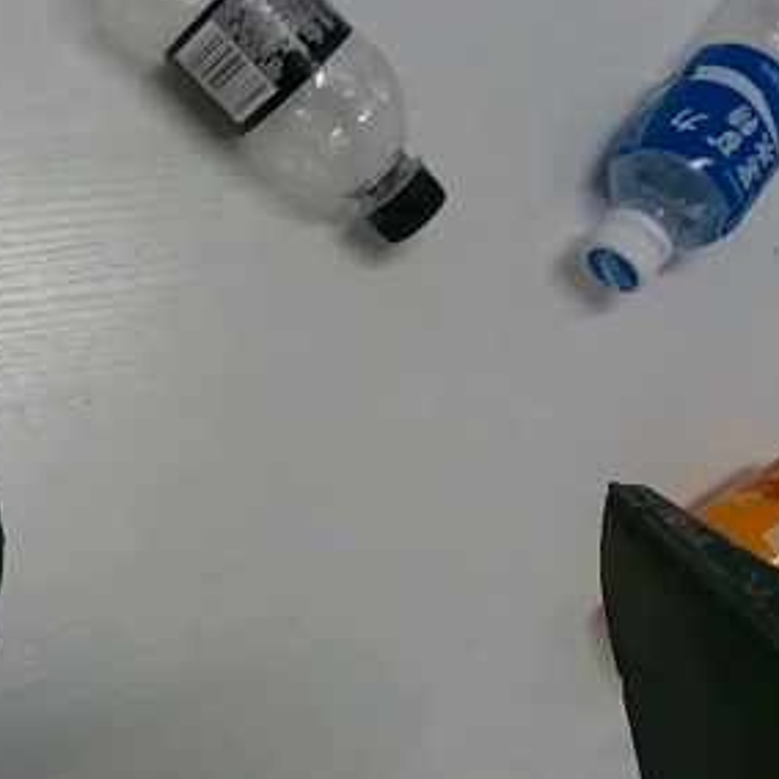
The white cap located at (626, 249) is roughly 3.3 centimeters across.
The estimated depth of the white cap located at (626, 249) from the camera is 44.0 centimeters.
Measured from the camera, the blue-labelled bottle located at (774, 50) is 46.7 centimeters away.
